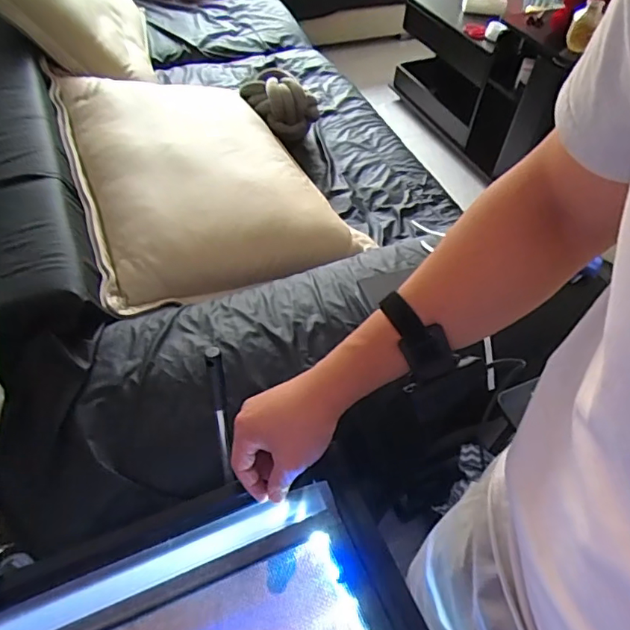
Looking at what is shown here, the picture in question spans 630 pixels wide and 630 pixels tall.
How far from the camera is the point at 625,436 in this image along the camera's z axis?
0.21 meters

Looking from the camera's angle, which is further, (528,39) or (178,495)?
(528,39)

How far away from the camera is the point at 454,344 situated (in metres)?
0.42

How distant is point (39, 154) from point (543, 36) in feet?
5.66

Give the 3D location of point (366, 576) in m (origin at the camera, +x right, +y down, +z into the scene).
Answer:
(0.044, 0.225, 0.450)

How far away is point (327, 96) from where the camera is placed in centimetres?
181.1

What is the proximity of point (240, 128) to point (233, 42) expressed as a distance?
904 millimetres

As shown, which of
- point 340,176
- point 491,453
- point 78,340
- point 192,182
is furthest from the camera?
point 340,176

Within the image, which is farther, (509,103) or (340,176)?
(509,103)

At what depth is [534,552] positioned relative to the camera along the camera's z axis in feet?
1.02

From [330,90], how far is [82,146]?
3.070ft

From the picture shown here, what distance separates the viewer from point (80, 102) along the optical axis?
4.357 ft

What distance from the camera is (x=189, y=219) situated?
1068 mm

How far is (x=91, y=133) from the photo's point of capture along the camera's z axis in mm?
1282

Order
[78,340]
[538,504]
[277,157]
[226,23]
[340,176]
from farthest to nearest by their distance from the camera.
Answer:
[226,23] → [340,176] → [277,157] → [78,340] → [538,504]

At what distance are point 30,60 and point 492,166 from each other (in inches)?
71.55

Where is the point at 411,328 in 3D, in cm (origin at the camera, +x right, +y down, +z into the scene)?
(7.6, 1.0, 41.1)

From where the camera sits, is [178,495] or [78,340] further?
[78,340]

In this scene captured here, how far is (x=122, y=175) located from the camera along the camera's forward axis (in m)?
1.15

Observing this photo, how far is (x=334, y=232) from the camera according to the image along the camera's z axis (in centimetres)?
120.7

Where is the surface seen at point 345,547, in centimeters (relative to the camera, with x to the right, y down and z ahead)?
(2.7, 20.8, 46.6)

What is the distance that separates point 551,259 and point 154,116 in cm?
120.8

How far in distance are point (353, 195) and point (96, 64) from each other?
84.4 centimetres
